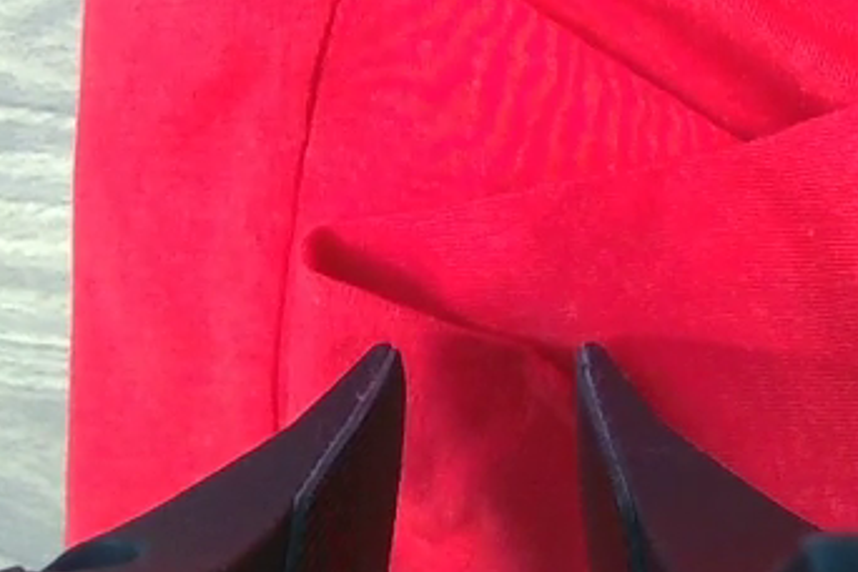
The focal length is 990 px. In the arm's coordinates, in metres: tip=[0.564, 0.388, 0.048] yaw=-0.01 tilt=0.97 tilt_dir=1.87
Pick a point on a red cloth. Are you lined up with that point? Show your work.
Red cloth: pixel (831, 48)
Spot straight below the gripper: (509, 360)
Error right in the picture ≈ 0.051 m
Error up in the picture ≈ 0.046 m
Picture right, in the arm's axes = (cos(yaw), sin(yaw)) = (cos(-0.01), sin(-0.01)) = (1.000, -0.010)
Picture up, in the arm's axes = (-sin(yaw), cos(yaw)) = (0.010, 1.000)
Move = error right × picture right + error up × picture up = 0.051 × (1.000, -0.010) + 0.046 × (0.010, 1.000) = (0.051, 0.045) m
New position = tip + move = (0.564, 0.388) + (0.051, 0.045) = (0.615, 0.433) m
Length of the move = √(0.051² + 0.045²) = 0.068 m
Lined up (within 0.02 m)? 0.068 ≥ 0.02, so no
